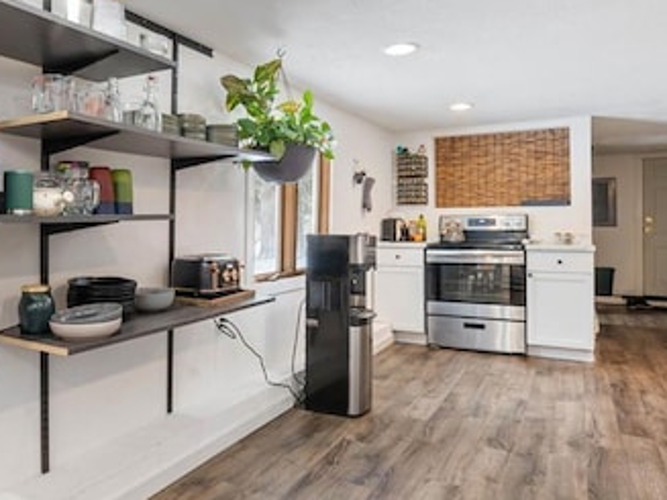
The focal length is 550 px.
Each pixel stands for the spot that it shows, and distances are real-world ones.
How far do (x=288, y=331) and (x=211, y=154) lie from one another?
1725 mm

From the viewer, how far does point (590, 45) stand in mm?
3170

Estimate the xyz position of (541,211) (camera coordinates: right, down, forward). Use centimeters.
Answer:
(184, -35, 553)

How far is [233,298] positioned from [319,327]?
0.96 metres

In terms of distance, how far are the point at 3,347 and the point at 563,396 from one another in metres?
3.45

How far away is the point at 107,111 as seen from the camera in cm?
181

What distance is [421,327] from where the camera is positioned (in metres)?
5.28

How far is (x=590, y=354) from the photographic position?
493 centimetres

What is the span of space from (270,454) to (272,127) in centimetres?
160

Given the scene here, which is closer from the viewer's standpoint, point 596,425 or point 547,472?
point 547,472

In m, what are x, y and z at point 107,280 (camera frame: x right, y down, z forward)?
(-0.89, 0.12, 2.03)

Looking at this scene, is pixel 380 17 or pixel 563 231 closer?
pixel 380 17

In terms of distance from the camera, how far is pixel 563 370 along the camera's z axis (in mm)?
4644

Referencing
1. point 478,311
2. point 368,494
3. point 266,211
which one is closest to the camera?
point 368,494

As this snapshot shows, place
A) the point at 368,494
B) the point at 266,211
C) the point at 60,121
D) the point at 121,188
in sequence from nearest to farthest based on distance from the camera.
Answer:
the point at 60,121 < the point at 121,188 < the point at 368,494 < the point at 266,211

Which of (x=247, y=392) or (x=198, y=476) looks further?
(x=247, y=392)

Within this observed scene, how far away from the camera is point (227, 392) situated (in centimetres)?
305

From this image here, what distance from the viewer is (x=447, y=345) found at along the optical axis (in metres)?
5.22

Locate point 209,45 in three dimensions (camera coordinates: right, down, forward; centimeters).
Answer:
(-67, -107, 283)

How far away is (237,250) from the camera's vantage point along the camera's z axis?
323cm

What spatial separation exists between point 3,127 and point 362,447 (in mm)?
2204

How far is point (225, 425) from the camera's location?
107 inches

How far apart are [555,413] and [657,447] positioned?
0.57 m
